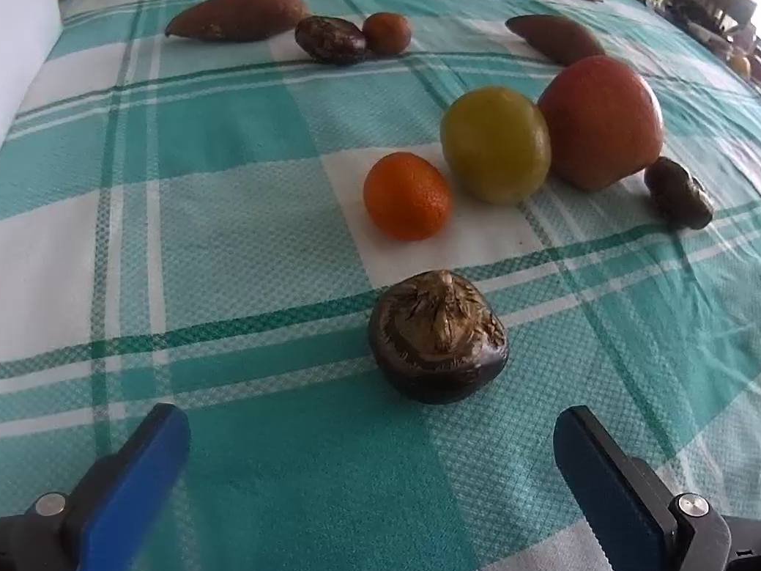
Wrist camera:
direct distance the yellow-green fruit at (495,140)–the small orange fruit at (406,193) ... 5 cm
the dark chestnut at (434,336) - width ... 4 cm
the dark chestnut at (434,336) range from camera ... 12 cm
the small orange fruit at (406,193) grip opening ... 3 cm
